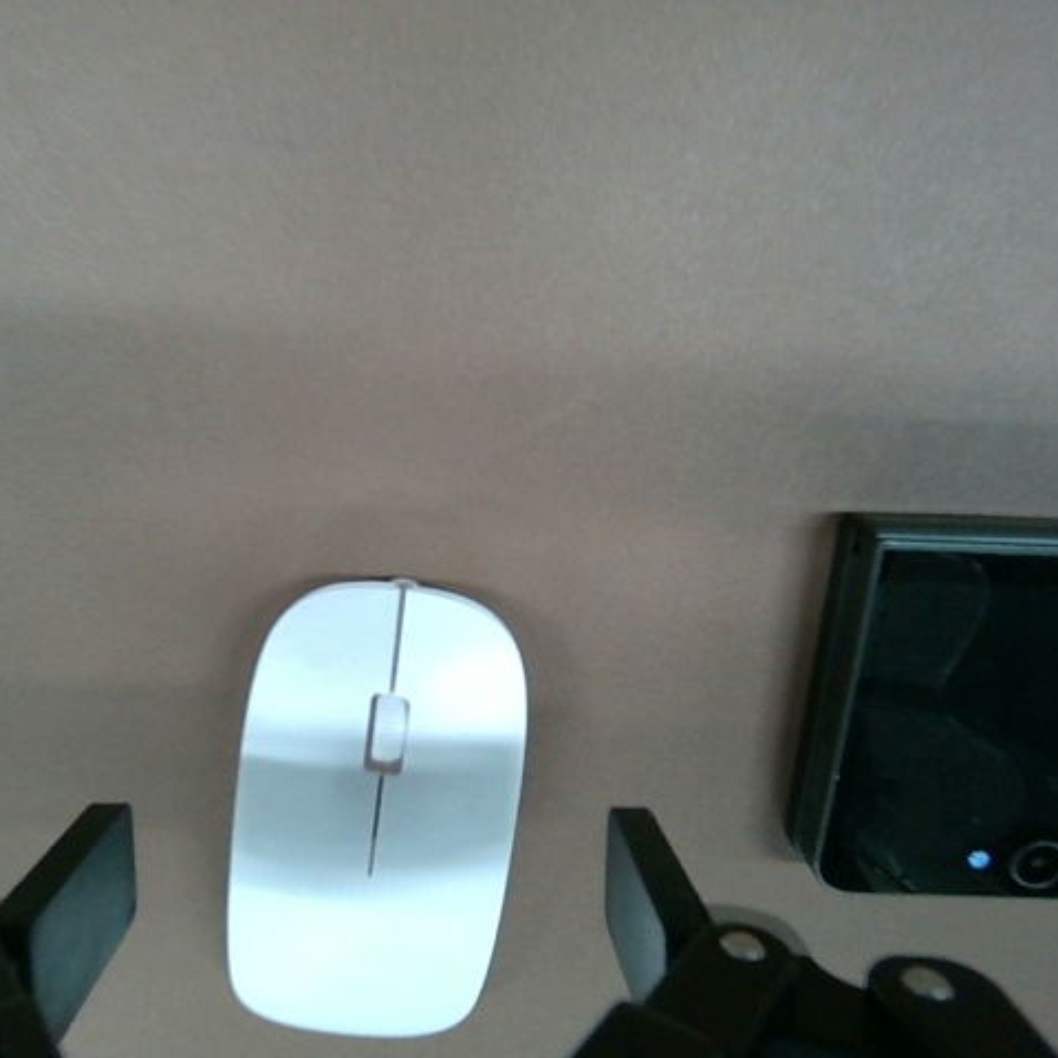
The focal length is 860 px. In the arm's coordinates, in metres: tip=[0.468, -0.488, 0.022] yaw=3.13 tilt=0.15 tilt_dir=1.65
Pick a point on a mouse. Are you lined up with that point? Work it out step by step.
Mouse: at (380, 781)
Going straight down, the gripper lands at: (371, 840)
Offset right in the picture ≈ 0.003 m
Offset up in the picture ≈ 0.013 m
Picture right, in the arm's axes = (cos(yaw), sin(yaw)) = (cos(3.13), sin(3.13)) = (-1.000, 0.012)
Picture up, in the arm's axes = (-sin(yaw), cos(yaw)) = (-0.012, -1.000)
Move = offset right × picture right + offset up × picture up = 0.003 × (-1.000, 0.012) + 0.013 × (-0.012, -1.000) = (-0.003, -0.013) m
New position = tip + move = (0.468, -0.488) + (-0.003, -0.013) = (0.465, -0.501) m
Length of the move = √((-0.003)² + (-0.013)²) = 0.013 m
Lined up (within 0.02 m)? 0.013 < 0.02, so yes
